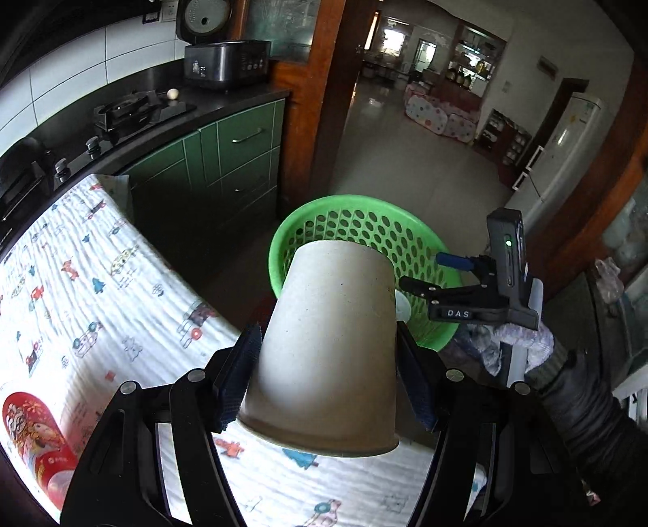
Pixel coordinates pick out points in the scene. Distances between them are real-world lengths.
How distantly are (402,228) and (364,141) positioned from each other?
7.297 ft

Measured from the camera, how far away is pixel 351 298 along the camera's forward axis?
10.0 cm

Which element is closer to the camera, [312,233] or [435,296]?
[435,296]

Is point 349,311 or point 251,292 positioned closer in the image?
point 349,311

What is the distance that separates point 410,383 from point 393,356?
15 mm

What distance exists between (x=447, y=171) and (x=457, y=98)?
2224 mm

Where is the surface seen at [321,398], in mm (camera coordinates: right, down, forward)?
(-2, 46, 75)

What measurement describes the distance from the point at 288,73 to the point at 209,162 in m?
0.477

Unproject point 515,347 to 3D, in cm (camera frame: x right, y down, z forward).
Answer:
(21.6, 9.7, 21.3)

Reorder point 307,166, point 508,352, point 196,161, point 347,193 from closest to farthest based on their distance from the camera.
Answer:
1. point 508,352
2. point 196,161
3. point 307,166
4. point 347,193

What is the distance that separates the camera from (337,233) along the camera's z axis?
17.30 inches

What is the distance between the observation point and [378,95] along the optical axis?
377.2 centimetres

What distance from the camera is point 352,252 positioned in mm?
115

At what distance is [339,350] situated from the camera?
0.282ft

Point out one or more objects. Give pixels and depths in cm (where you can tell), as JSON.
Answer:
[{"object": "worktop", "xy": [101, 292]}, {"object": "upturned paper cup", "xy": [328, 345], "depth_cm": 8.7}, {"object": "green basket", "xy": [365, 227], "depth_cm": 43.6}]

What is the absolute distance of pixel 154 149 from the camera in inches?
18.84

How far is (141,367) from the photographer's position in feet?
0.570

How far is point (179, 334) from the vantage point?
0.204 meters
